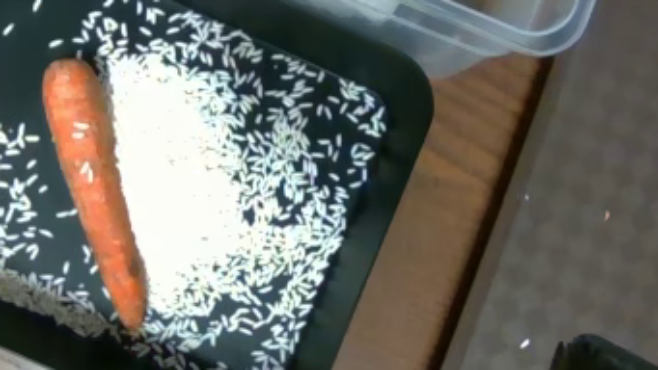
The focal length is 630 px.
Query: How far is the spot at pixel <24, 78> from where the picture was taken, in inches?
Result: 12
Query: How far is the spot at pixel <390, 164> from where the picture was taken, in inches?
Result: 13
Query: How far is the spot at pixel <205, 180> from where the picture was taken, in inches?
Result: 12
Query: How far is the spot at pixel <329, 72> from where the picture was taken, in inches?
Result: 13
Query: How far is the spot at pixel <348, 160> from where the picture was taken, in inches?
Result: 13
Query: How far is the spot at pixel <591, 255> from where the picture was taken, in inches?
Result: 13
